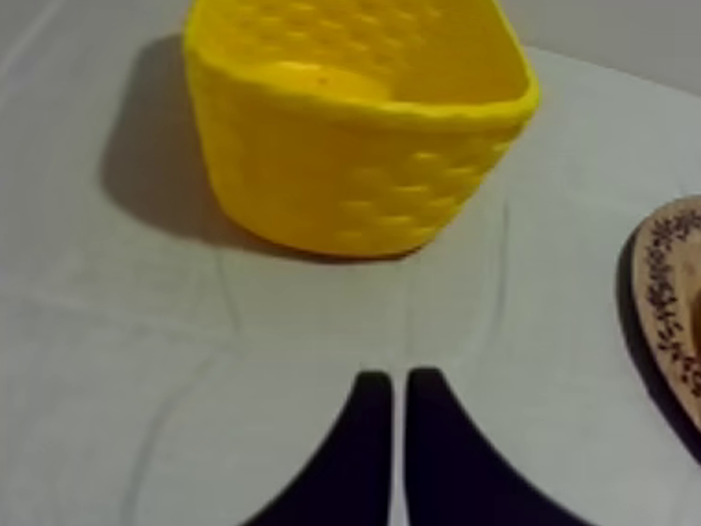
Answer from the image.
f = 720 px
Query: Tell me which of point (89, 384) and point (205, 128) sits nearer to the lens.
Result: point (89, 384)
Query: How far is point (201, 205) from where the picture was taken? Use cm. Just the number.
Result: 41.5
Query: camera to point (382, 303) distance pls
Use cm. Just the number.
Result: 39.1
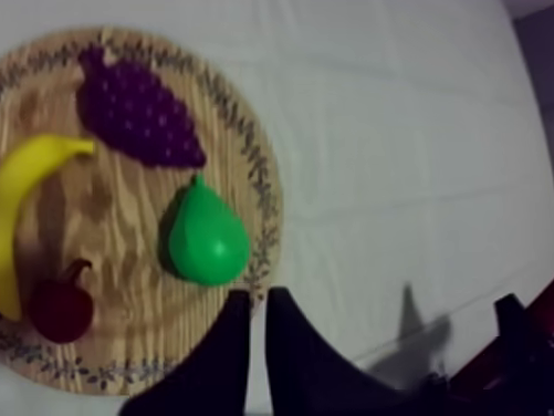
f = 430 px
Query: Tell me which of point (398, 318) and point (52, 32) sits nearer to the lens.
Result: point (52, 32)
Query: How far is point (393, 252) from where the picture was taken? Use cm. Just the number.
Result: 52.9
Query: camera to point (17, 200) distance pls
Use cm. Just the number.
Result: 26.9
